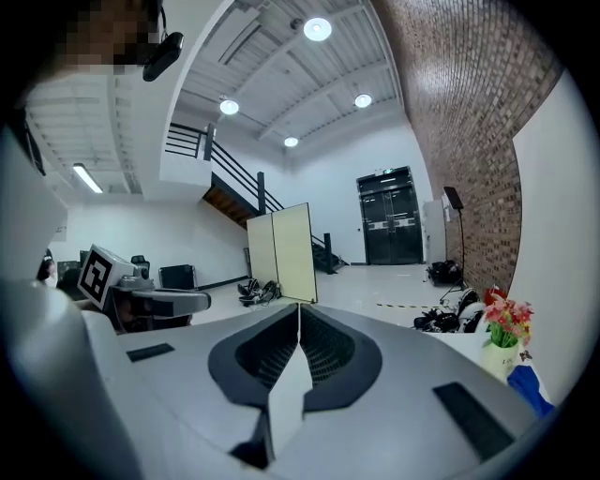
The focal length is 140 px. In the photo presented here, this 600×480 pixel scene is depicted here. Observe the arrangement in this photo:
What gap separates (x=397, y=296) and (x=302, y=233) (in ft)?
6.983

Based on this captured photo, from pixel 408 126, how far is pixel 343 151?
268.7cm

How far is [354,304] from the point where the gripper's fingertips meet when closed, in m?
2.588

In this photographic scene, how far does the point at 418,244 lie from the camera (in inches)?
151.11

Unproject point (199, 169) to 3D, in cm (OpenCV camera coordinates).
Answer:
(-217.7, -144.8, 248.9)

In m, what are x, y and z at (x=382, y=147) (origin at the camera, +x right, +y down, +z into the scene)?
(3.011, -3.239, 4.215)

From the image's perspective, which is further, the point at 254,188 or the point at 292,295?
the point at 254,188

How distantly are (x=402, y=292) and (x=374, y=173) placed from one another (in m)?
4.073

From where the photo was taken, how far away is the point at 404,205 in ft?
13.415

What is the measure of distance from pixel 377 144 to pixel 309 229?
15.182 ft

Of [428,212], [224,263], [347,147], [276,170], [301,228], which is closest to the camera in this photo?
[301,228]

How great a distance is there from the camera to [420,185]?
364.5cm

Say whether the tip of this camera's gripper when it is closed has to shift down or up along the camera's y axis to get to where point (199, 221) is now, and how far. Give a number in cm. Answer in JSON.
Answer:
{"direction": "up", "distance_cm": 47.8}

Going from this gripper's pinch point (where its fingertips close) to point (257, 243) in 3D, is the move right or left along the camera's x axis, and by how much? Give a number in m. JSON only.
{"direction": "left", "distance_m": 1.006}

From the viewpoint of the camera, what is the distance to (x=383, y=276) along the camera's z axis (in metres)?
3.479

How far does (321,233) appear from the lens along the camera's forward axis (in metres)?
5.874

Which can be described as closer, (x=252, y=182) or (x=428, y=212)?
(x=428, y=212)

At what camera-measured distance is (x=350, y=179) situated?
5.062m

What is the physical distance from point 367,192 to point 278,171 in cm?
386.2

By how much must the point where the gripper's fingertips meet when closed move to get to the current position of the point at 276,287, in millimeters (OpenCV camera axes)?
(-496, 1006, 2703)

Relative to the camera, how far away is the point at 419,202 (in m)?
3.728

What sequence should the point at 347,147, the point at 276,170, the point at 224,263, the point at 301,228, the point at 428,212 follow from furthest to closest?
the point at 276,170
the point at 347,147
the point at 224,263
the point at 428,212
the point at 301,228

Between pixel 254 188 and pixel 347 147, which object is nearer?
pixel 254 188

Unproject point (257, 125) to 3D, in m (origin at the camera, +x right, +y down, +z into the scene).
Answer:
(-1.753, -4.541, 4.748)

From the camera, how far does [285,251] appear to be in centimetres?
277.5

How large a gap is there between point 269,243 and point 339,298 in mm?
1840

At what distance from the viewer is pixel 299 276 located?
259.8 centimetres
